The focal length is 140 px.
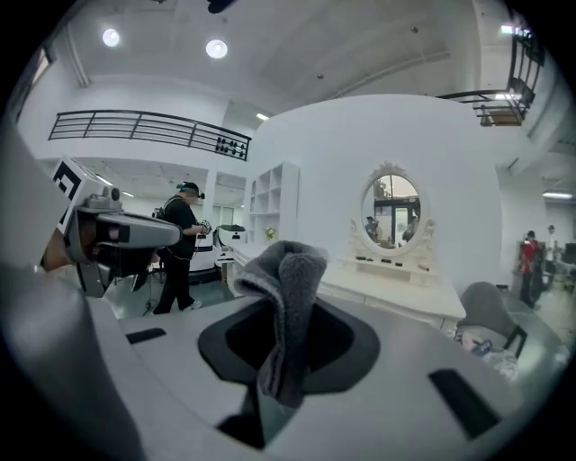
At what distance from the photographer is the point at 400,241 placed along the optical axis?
0.821m

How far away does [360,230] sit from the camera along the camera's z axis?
102.8cm

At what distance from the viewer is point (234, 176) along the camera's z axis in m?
3.280

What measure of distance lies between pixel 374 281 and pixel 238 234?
242.5 cm

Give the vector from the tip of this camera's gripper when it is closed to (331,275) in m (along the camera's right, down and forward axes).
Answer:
(0.278, 0.272, 0.786)

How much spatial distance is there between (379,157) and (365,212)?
18.56 inches

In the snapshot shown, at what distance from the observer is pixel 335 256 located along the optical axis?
1.228m

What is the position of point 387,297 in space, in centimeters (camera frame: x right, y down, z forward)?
(45.3, 33.2, 53.0)

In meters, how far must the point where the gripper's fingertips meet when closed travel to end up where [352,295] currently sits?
0.727

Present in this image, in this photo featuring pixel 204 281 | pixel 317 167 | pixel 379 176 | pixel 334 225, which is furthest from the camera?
pixel 204 281

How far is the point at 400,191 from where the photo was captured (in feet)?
2.703

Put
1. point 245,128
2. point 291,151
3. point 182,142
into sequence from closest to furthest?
1. point 291,151
2. point 182,142
3. point 245,128

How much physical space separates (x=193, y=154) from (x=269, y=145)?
1899mm

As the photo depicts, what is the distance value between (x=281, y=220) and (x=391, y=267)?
1.174 m

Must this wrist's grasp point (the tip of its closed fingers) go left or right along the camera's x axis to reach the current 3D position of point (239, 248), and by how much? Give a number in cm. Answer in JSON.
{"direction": "left", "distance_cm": 69.8}

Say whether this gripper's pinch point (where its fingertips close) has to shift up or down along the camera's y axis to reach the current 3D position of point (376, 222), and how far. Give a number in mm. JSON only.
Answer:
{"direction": "up", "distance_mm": 94}

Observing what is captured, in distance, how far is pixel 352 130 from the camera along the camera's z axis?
1087mm

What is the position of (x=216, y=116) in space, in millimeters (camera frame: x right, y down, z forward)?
(-2165, -3183, 2933)

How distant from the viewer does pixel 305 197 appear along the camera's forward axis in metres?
1.580

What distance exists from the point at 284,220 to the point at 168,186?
3930mm

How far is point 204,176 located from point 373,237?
3.999 meters

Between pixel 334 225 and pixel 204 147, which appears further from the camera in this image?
pixel 204 147

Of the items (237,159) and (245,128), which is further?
(245,128)

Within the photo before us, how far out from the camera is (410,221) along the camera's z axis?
30.29 inches

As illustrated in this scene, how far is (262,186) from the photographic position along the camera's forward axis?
2.024 m

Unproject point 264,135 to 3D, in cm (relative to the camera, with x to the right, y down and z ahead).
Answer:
(-62.2, -204.2, 263.0)
